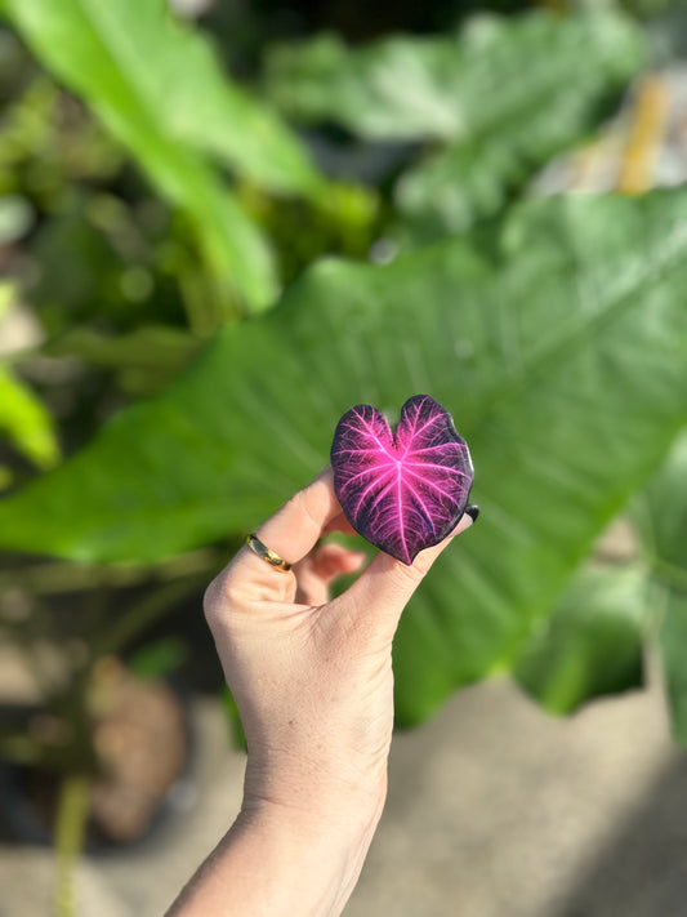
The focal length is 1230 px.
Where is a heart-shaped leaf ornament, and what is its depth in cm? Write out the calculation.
Location: (401, 475)
Edge pixels: (375, 408), (411, 562)
Size in pixels = √((411 - 375)² + (562 - 408)²) = 158 px
Physical size ≈ 4.7 cm
Distance = focal length · physical size / size in pixels = 1230 · 4.7 / 158 = 36.6 cm
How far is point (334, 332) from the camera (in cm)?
52.5
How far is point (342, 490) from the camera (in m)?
0.370
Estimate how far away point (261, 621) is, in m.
0.378
